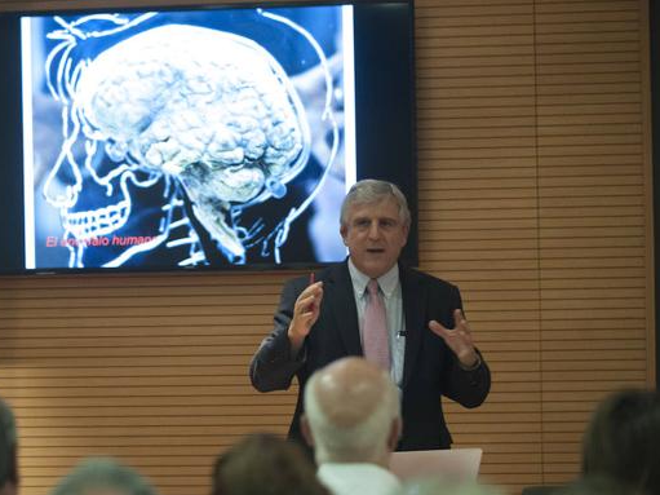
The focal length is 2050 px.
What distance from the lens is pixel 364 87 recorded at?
35.3 feet

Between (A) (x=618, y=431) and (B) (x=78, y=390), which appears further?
(B) (x=78, y=390)

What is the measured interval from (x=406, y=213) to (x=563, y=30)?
377cm

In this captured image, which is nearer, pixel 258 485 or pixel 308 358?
pixel 258 485

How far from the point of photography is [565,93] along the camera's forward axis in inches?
430

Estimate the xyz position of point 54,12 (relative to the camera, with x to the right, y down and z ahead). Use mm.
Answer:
(-1464, -1251, 10899)

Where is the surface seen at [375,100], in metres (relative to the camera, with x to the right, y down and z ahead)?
(0.24, -0.77, 10.74)

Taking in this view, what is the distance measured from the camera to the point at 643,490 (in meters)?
3.19

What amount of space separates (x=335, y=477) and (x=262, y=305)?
7012 mm

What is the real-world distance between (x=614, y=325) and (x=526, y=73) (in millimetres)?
1419

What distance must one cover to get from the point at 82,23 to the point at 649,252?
3254 millimetres

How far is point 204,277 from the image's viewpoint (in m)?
11.2

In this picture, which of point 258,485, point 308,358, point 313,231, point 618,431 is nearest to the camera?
point 258,485

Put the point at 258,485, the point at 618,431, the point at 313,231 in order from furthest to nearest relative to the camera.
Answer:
the point at 313,231
the point at 618,431
the point at 258,485

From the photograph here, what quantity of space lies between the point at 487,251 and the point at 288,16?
1.64 meters

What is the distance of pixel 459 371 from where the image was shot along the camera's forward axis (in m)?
6.83

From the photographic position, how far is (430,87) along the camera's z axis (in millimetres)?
11029

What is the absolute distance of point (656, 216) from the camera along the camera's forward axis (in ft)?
35.8

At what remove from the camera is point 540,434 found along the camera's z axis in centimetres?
1101

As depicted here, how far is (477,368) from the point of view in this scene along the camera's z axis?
6741mm

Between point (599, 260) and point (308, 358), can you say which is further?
point (599, 260)

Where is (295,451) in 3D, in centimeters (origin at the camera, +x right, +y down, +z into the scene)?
(-5, 27, 273)

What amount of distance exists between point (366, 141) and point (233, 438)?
181 cm
